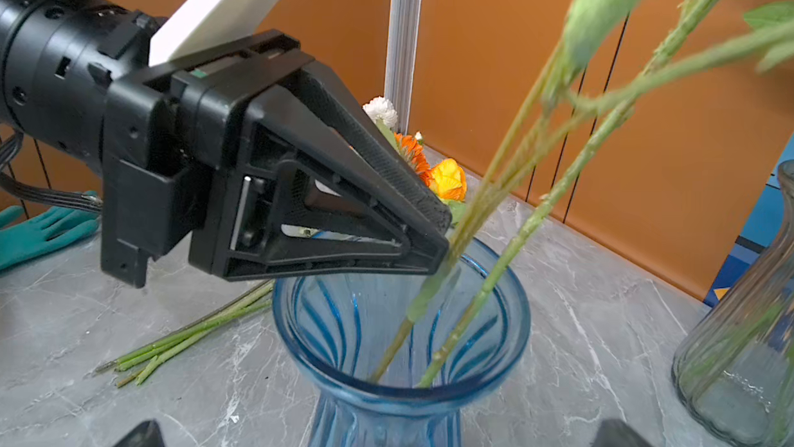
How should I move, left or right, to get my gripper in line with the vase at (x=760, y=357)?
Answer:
Right, that's it.
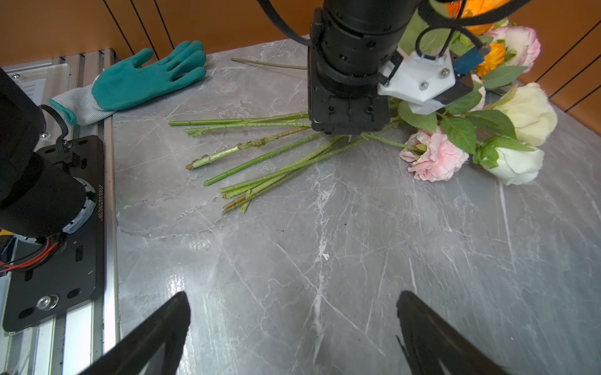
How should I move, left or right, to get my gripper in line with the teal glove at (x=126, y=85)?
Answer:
Left, that's it.
